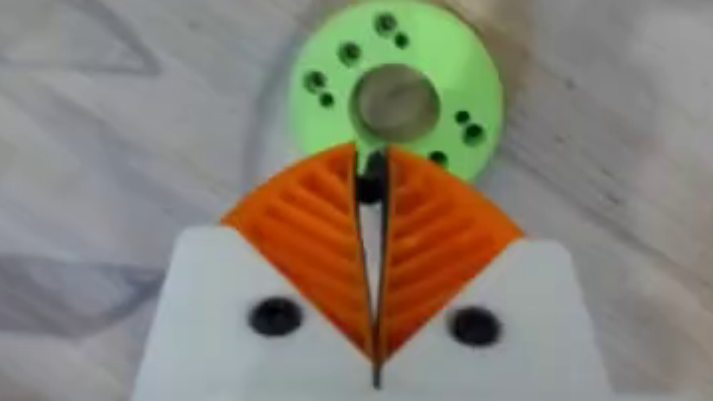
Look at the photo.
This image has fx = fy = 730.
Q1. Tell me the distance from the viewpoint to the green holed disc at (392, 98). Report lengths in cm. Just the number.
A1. 31.5

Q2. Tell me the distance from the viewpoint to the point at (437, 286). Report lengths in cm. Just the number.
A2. 16.0

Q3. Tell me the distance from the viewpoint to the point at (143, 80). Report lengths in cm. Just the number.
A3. 33.0

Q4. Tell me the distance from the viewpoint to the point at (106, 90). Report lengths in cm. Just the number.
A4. 33.4

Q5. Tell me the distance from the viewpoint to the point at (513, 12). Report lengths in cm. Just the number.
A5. 30.1

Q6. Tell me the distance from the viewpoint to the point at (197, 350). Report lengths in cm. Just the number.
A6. 13.6

